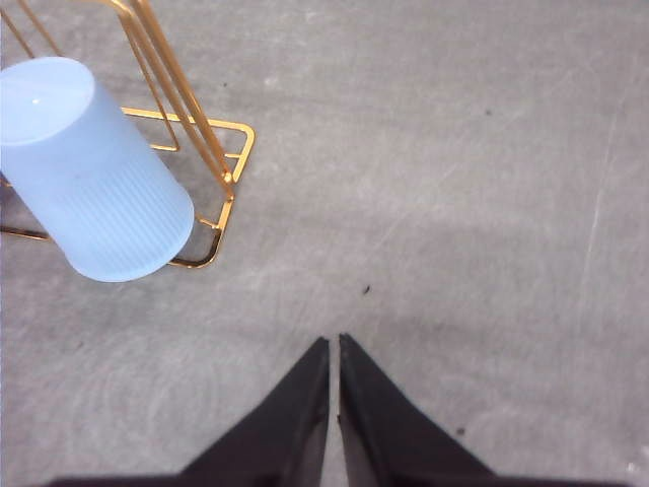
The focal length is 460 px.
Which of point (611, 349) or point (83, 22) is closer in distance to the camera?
point (611, 349)

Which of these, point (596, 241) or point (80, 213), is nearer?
point (80, 213)

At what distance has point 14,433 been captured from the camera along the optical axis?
11.26 inches

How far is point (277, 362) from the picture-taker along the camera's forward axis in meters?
0.29

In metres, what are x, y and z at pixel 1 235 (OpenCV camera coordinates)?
(-0.253, -0.005, 0.351)

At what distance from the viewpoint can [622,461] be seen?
257 millimetres

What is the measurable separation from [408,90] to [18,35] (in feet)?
1.21

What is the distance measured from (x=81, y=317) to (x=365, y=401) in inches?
11.52

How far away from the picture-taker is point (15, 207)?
362 millimetres

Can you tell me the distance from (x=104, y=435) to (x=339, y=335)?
15.6cm

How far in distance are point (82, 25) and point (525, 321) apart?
481mm

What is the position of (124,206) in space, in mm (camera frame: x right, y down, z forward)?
(-111, -19, 244)

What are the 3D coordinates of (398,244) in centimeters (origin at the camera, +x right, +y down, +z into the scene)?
(4.6, 0.1, 32.7)

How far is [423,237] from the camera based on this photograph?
1.074 feet

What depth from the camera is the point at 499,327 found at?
29.6 cm

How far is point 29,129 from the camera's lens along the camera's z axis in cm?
20.2

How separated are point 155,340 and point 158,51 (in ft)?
0.59

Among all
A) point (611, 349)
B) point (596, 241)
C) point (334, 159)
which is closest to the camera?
point (611, 349)

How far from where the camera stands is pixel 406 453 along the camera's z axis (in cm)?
7.1

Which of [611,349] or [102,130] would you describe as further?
[611,349]

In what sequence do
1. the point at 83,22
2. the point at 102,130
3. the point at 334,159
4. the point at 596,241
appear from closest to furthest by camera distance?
1. the point at 102,130
2. the point at 596,241
3. the point at 334,159
4. the point at 83,22

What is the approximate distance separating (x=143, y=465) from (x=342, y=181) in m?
0.23

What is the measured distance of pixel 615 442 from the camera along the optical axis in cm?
26.2
